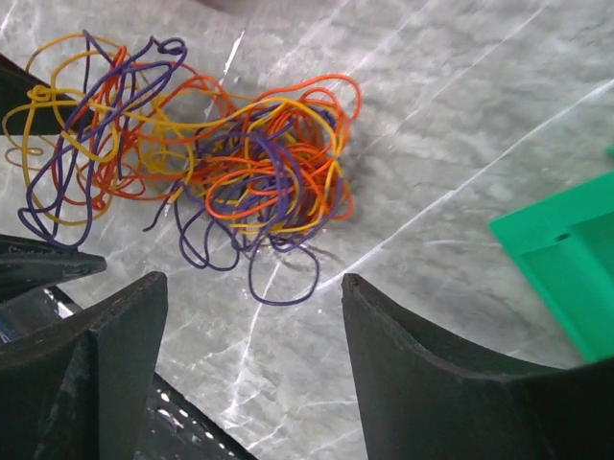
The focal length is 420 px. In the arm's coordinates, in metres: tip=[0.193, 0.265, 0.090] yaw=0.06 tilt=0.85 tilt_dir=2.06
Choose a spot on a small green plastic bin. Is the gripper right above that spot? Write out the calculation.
Small green plastic bin: at (584, 240)
Going straight down, the gripper lands at: (323, 247)
Gap right in the image ≈ 0.104 m
Gap up in the image ≈ 0.017 m
Image right, in the arm's axes = (cos(yaw), sin(yaw)) = (cos(0.06), sin(0.06)) = (0.998, 0.060)
Image up, in the arm's axes = (-sin(yaw), cos(yaw)) = (-0.060, 0.998)
Move = gap right × image right + gap up × image up = 0.104 × (0.998, 0.060) + 0.017 × (-0.060, 0.998) = (0.103, 0.023) m
New position = tip + move = (0.193, 0.265) + (0.103, 0.023) = (0.296, 0.288) m
Length of the move = √(0.103² + 0.023²) = 0.106 m
Lined up (within 0.02 m)? 0.106 ≥ 0.02, so no
